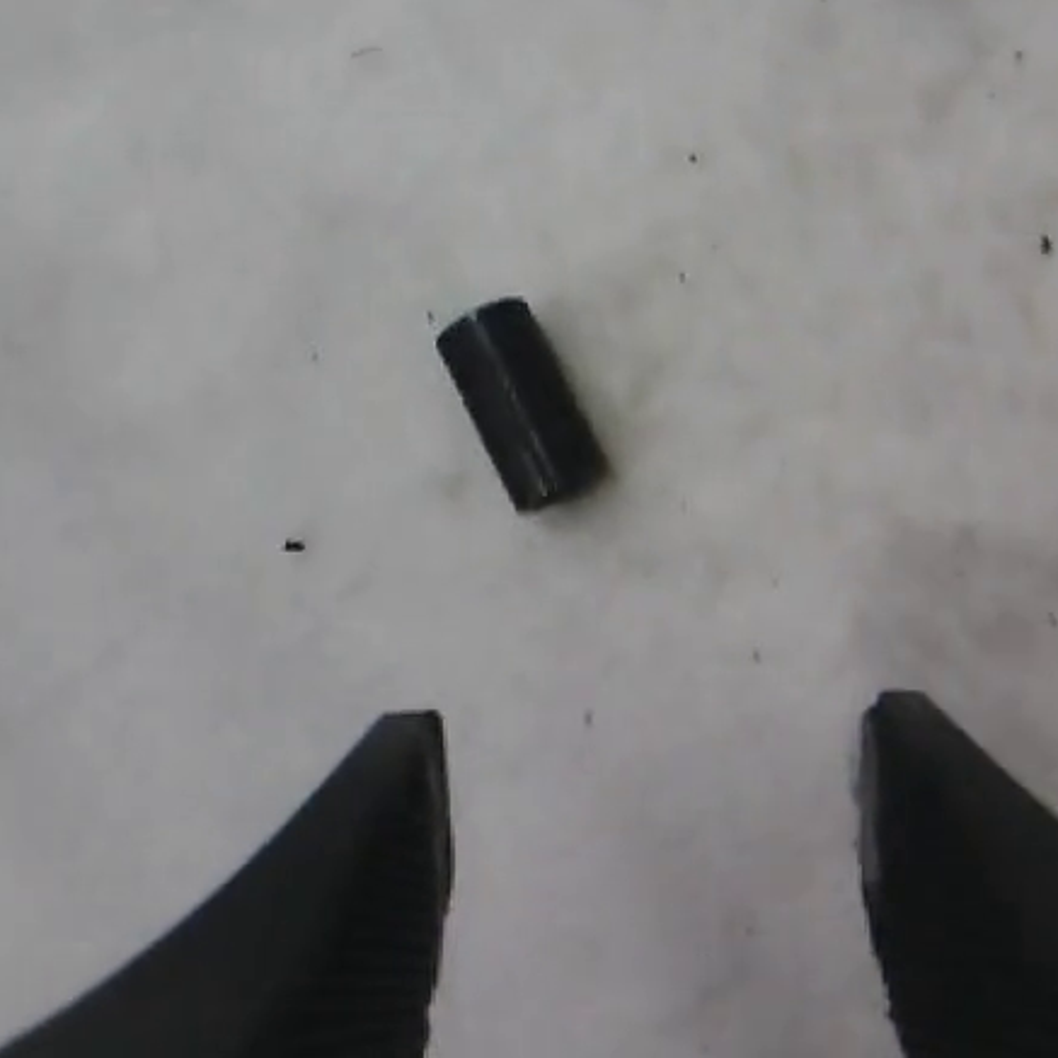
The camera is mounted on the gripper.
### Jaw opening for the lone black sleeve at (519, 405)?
0.019 meters.

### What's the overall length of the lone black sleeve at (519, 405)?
0.040 meters.

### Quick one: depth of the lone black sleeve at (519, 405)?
0.219 meters.

